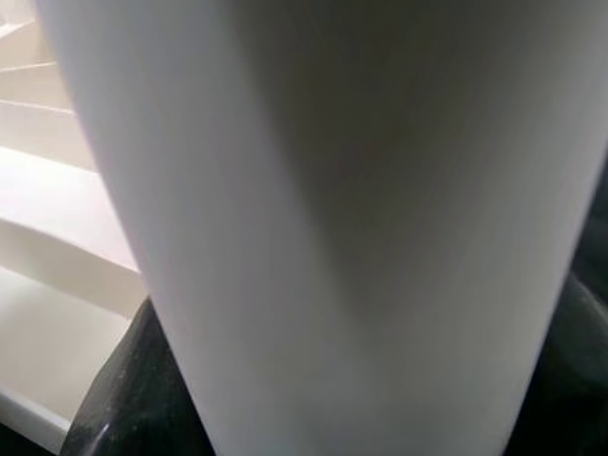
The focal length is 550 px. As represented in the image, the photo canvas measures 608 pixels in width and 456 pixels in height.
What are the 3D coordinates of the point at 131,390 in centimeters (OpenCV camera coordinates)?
(-1.9, 1.8, 6.0)

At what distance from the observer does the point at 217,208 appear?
0.054 meters

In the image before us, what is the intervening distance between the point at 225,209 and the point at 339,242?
11 mm

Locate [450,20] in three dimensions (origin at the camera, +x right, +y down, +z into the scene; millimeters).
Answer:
(12, -16, 42)

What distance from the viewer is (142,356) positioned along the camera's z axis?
0.063m

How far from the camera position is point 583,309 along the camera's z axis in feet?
0.208

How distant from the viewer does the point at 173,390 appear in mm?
60

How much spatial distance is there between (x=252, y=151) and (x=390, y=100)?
1.3 cm

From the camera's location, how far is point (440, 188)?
50mm

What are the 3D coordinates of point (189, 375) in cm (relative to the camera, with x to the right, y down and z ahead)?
(-1.3, 1.6, 6.1)

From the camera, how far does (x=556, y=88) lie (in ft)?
0.158

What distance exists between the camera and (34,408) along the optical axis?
16.4cm

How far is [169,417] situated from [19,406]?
131mm

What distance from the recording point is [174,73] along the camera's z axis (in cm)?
4.7

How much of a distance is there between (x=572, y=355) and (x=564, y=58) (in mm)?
32

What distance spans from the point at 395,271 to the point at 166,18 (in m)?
0.032

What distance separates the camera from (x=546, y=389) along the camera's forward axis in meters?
0.060
